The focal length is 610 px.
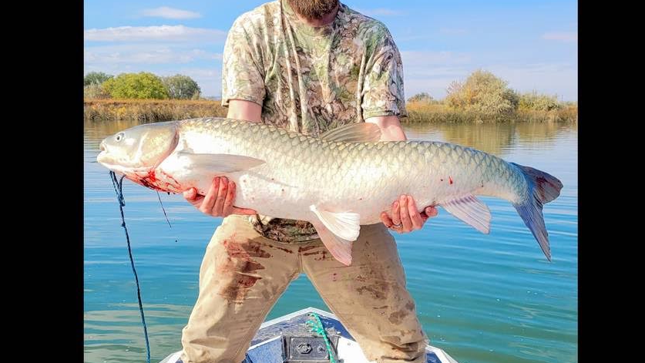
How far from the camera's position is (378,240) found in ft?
12.1

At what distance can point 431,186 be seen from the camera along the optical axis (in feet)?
10.4

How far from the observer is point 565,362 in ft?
24.2

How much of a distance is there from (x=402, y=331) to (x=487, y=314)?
5.68 meters

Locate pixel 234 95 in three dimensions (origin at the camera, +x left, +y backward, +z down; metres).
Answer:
(0.52, -3.64, -0.51)

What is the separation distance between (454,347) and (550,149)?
20730 mm

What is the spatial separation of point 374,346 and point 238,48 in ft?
6.43

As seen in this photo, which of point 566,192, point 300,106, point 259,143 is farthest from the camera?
point 566,192

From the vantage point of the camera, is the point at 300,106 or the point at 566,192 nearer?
the point at 300,106

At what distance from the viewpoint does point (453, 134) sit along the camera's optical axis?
111 feet

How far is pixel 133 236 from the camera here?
13457 mm

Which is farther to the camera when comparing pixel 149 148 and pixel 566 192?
pixel 566 192

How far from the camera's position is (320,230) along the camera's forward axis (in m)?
3.25

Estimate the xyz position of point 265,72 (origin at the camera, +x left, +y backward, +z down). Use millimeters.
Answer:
(350, -3766, -672)

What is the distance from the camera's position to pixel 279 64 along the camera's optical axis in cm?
375

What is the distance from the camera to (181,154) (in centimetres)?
310

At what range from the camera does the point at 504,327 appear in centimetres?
843

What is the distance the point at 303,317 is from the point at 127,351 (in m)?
3.16

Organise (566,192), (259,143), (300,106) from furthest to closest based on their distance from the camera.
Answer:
(566,192), (300,106), (259,143)

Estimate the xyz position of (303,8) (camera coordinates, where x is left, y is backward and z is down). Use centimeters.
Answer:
(12, -379, -107)

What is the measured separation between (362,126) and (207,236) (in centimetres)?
1055

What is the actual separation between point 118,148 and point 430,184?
162 cm

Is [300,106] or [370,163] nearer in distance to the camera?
[370,163]
